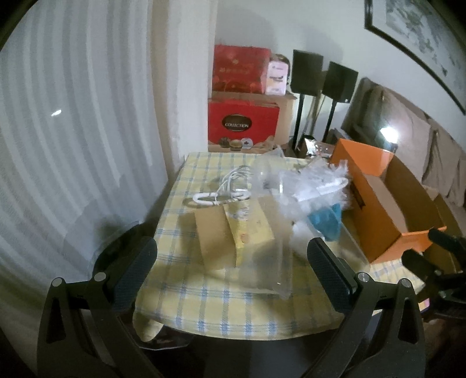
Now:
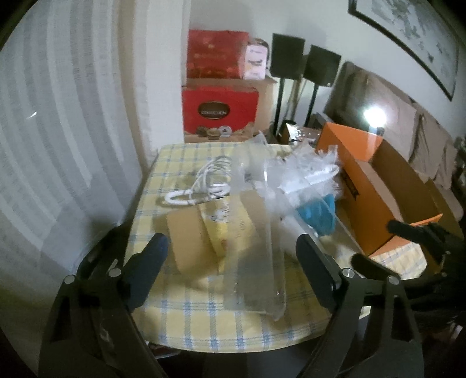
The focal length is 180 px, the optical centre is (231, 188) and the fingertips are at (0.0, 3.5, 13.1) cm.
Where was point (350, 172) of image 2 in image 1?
[358, 185]
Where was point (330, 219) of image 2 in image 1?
[336, 226]
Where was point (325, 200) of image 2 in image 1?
[332, 208]
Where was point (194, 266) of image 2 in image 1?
[214, 258]
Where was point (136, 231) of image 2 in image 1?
[163, 226]
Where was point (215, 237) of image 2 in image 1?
[235, 232]
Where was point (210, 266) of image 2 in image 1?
[228, 258]
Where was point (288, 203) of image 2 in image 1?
[300, 210]
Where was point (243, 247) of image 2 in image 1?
[259, 242]
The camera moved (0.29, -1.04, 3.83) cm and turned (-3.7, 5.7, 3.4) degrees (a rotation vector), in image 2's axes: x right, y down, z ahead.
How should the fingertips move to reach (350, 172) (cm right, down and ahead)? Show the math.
In image 1: (358, 185)
Lens distortion: too large to triangulate
Estimated depth ≈ 26.5 cm
Right of the camera ≈ 20.9 cm
Down from the camera ≈ -2.7 cm
From the fingertips = (right, down, depth) − fingertips = (20.9, -2.7, 26.5) − (0.0, 3.5, 13.1) = (20.9, -6.2, 13.4) cm
Would closing now pinch that exact spot? no
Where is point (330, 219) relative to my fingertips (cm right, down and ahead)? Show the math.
In image 1: (336, 226)
Lens distortion: too large to triangulate
Estimated depth ≈ 21.3 cm
Right of the camera ≈ 13.3 cm
Down from the camera ≈ 4.2 cm
From the fingertips = (right, down, depth) − fingertips = (13.3, 4.2, 21.3) − (0.0, 3.5, 13.1) = (13.3, 0.7, 8.2) cm
Would closing now pinch that exact spot? no
